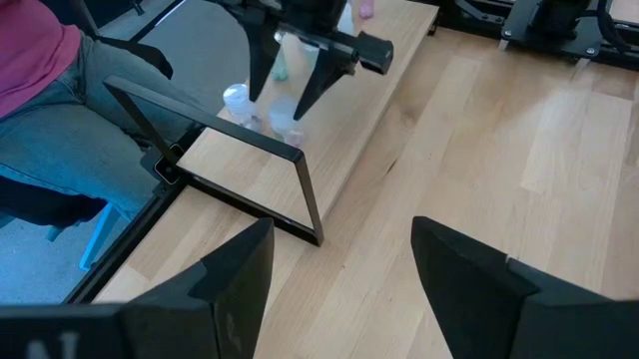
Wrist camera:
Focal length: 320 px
Prompt: What side-to-side motion aligns the claw with the bottle seen at (243,110)? Give it in centimeters. Digits only. Count left as positive.
Response: +10.1

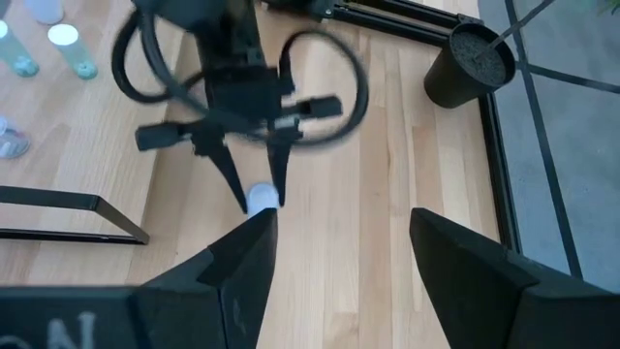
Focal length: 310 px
Prompt: What side-to-side motion aligns the claw with the bottle seen at (14,140)? Give it in centimeters. Digits only. Use signs: + is left.
Response: +31.2

